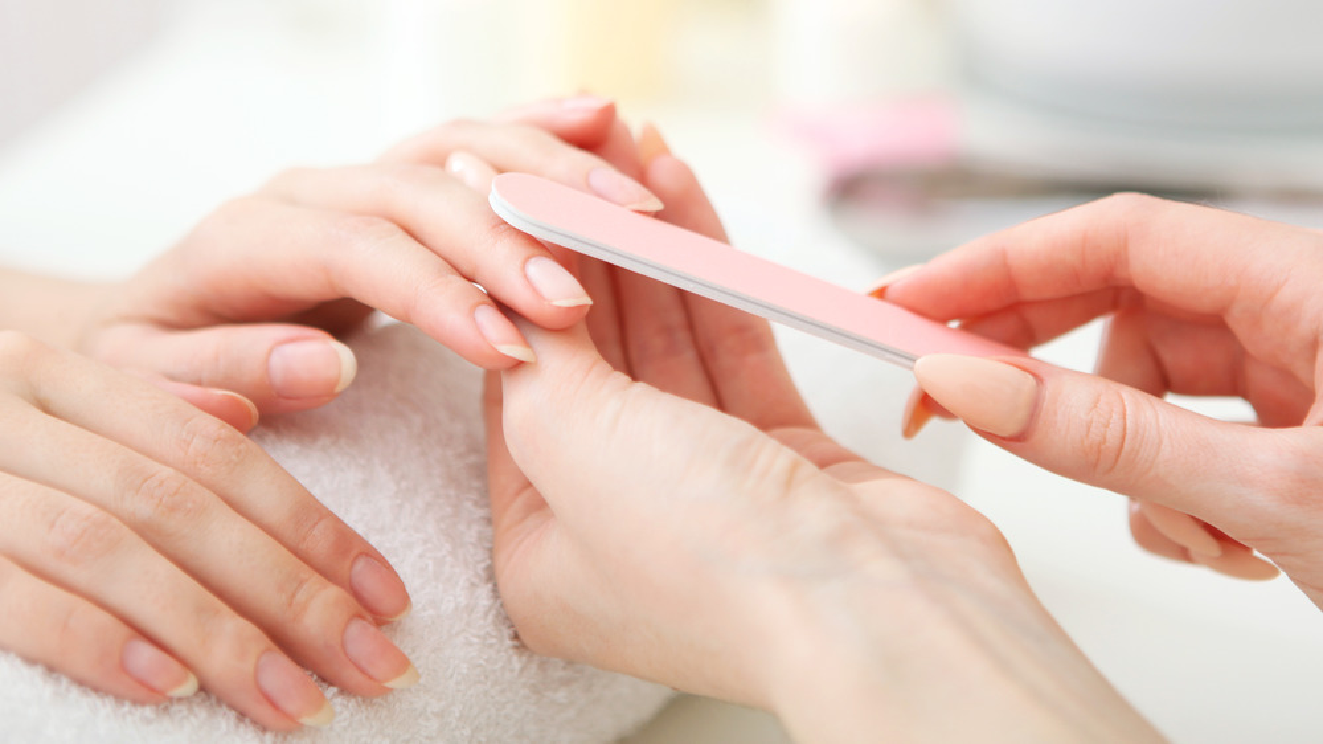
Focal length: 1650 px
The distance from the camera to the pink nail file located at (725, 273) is 0.340m.
